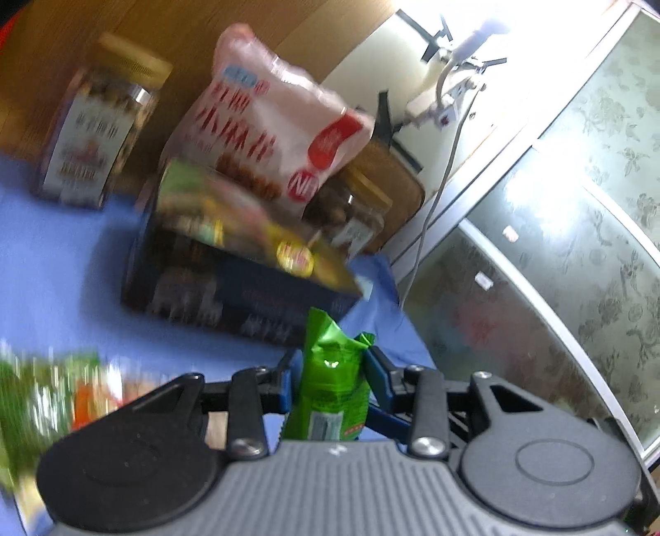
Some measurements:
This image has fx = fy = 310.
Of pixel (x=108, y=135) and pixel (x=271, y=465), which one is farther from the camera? pixel (x=108, y=135)
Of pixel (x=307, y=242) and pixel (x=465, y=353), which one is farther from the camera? pixel (x=465, y=353)
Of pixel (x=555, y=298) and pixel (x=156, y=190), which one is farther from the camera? pixel (x=555, y=298)
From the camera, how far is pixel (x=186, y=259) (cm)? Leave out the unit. 18.9
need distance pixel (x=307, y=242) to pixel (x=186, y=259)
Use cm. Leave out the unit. 14.4
